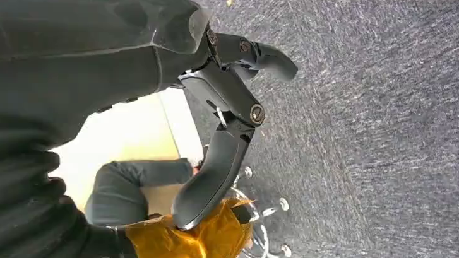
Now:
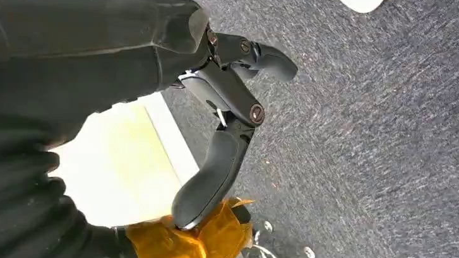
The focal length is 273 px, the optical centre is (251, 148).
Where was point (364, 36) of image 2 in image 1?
out of view
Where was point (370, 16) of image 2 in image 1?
out of view
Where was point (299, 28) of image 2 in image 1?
out of view
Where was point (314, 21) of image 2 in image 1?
out of view
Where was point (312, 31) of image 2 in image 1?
out of view
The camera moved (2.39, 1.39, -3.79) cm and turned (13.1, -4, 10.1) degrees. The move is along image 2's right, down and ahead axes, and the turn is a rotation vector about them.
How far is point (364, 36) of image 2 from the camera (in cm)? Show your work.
Same point in image 1: out of view, so can't triangulate
Estimated depth ≈ 42.1 cm
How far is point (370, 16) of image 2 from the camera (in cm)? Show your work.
Same point in image 1: out of view, so can't triangulate
Estimated depth ≈ 40.3 cm
